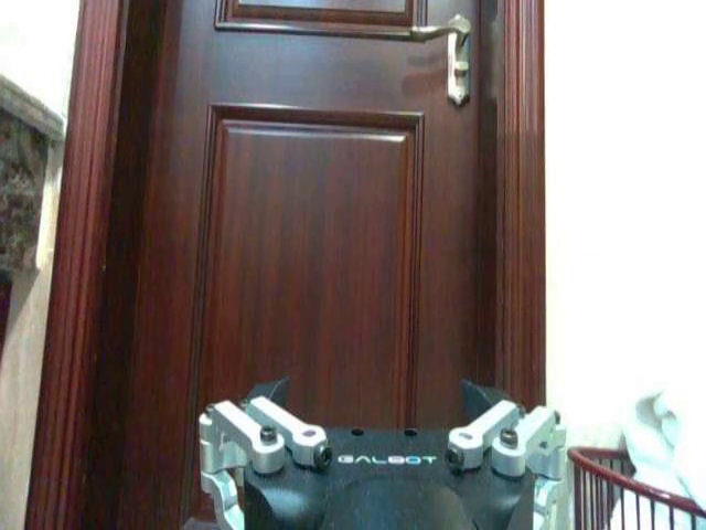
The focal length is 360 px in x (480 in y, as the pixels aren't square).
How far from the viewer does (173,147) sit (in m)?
0.740

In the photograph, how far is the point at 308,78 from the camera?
0.755m

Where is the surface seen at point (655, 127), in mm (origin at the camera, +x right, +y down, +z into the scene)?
(529, -187, 638)

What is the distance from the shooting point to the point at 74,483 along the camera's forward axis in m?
0.582

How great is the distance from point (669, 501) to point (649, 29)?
23.84 inches

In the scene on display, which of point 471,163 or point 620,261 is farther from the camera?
point 471,163

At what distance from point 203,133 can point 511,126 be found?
60.1 centimetres

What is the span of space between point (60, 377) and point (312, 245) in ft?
1.500

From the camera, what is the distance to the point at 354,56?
0.758 metres

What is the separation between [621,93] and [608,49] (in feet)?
0.218

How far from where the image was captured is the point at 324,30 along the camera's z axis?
764 millimetres

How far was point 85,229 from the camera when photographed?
2.012 feet

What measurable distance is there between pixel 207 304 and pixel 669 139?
2.900 feet

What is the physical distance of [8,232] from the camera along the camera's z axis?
1.841 feet

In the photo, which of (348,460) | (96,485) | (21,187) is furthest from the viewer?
(96,485)

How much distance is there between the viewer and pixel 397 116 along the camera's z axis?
0.745m

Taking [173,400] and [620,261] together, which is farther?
[173,400]

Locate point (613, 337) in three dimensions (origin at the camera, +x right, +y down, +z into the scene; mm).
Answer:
(430, 88, 603)

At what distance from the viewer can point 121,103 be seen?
0.656 meters

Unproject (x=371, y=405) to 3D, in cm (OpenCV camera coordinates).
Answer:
(2.4, 20.1, 69.8)

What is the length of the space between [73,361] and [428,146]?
0.705 metres

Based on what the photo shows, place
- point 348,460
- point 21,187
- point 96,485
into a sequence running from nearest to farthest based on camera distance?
point 348,460, point 21,187, point 96,485

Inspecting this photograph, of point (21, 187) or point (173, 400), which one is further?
point (173, 400)
